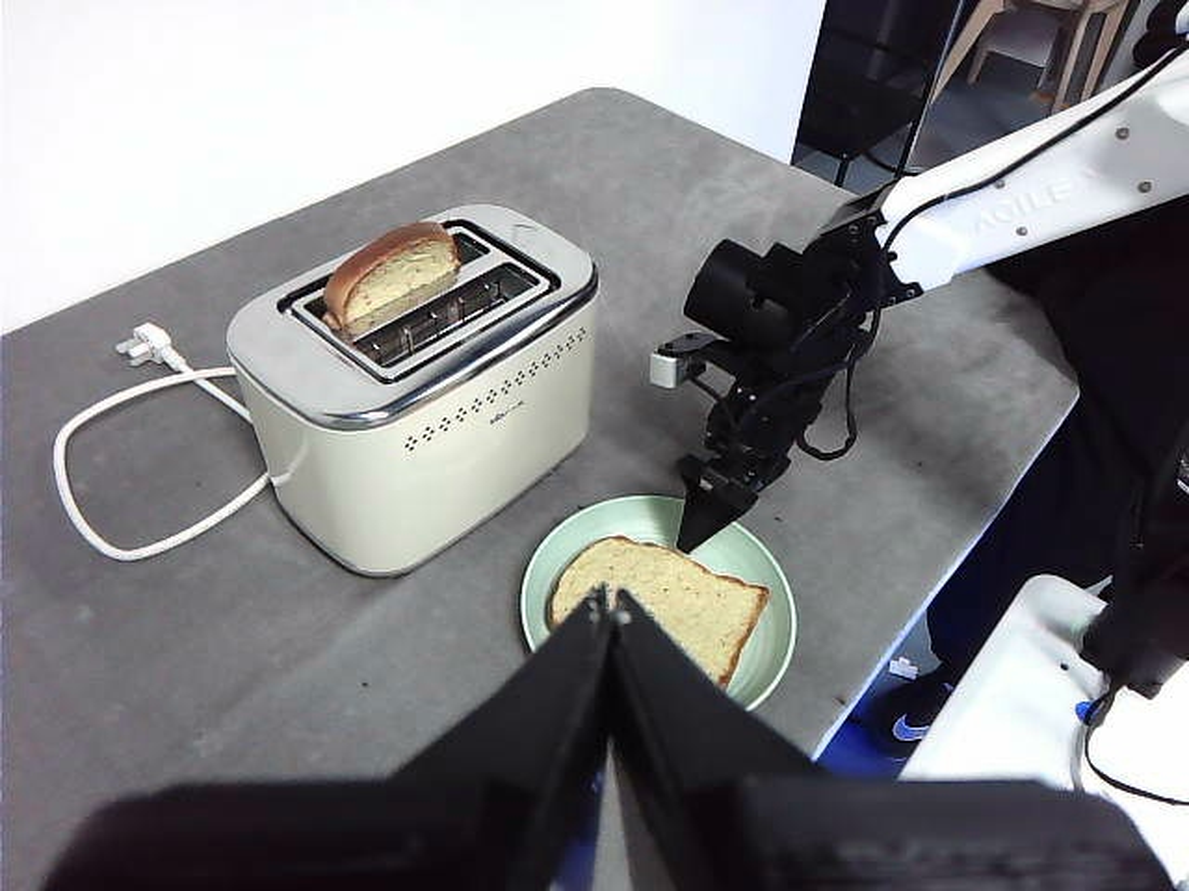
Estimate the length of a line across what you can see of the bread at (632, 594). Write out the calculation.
True span ≈ 14.2 cm
Opposite edges: (565, 570), (749, 636)
Span in the image = √((749 - 565)² + (636 - 570)²) = 195 px
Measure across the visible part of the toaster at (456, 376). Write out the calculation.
True span ≈ 25.1 cm
Opposite edges: (267, 460), (593, 316)
Span in the image = √((593 - 267)² + (460 - 316)²) = 356 px
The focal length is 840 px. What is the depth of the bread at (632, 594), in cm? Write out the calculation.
Depth = focal length × true span / span in the image = 840 × 14.2 / 195 = 61.2 cm
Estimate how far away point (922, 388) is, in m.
0.82
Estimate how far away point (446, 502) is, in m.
0.60
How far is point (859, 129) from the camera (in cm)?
209.4
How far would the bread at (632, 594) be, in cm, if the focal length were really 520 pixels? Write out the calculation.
Depth = focal length × true span / span in the image = 520 × 14.2 / 195 = 37.9 cm
